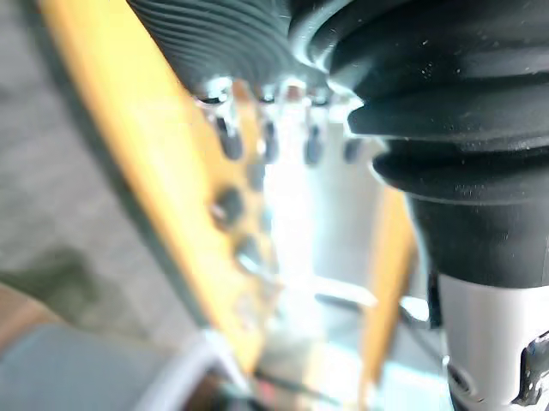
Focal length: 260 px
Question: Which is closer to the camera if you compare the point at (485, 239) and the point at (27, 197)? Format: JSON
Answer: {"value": "point at (485, 239)"}

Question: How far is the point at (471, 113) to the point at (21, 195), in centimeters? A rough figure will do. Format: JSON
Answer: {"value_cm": 72}

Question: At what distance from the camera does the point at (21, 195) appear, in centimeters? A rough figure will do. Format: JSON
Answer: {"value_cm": 51}

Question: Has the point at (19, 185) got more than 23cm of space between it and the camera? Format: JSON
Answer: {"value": true}

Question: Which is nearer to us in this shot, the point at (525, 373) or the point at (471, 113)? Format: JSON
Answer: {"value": "point at (471, 113)"}

